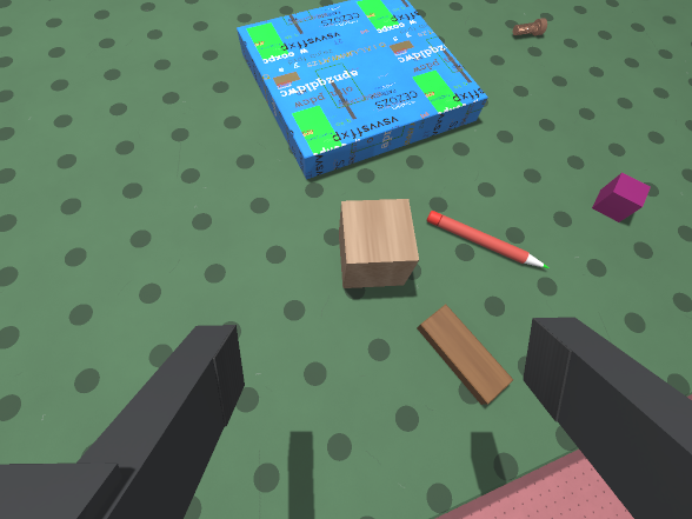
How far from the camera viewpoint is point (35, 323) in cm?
23.9

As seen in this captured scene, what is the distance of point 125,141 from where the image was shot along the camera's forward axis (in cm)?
30.8

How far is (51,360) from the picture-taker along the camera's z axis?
0.23 metres

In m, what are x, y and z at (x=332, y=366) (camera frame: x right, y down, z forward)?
(-0.010, 0.075, 0.239)

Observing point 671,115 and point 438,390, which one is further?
point 671,115

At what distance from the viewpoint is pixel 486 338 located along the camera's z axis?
9.99 inches

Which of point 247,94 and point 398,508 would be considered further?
point 247,94

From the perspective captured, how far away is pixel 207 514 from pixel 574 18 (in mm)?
602

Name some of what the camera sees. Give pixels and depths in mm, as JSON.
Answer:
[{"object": "box", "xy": [357, 80], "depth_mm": 315}, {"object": "pen", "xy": [483, 239], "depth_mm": 277}, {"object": "bolt", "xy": [531, 28], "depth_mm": 390}, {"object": "block", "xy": [465, 354], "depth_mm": 235}, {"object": "cube", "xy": [377, 243], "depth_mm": 227}]

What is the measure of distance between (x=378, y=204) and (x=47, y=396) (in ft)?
0.83

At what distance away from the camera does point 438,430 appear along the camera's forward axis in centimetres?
22.6

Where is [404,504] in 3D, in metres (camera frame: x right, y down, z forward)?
(0.036, 0.150, 0.208)

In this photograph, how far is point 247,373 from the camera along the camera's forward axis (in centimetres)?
23.3

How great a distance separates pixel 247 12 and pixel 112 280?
328 millimetres

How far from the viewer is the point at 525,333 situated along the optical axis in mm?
257

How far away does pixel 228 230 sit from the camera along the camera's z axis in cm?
27.8

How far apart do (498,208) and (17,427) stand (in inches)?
15.03

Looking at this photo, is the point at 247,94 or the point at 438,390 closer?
the point at 438,390
